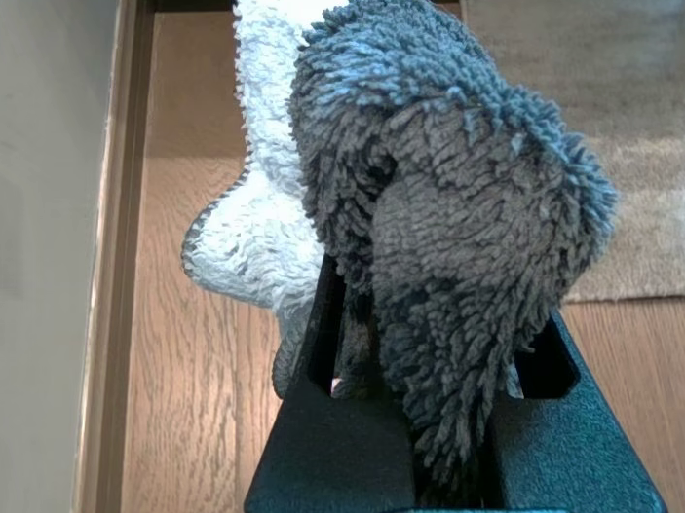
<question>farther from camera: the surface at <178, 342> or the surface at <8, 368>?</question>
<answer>The surface at <178, 342>.</answer>
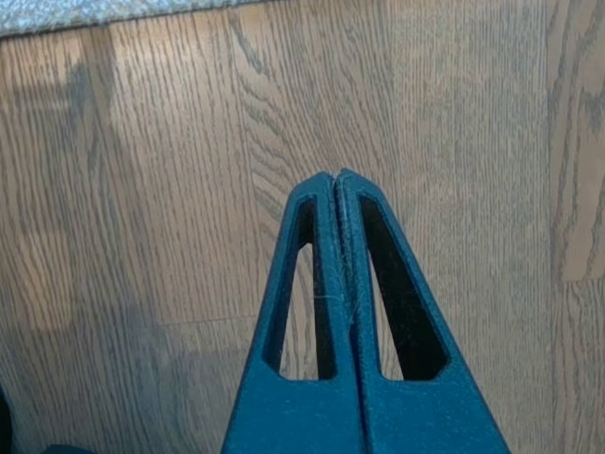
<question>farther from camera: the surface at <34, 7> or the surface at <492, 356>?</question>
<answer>The surface at <492, 356>.</answer>
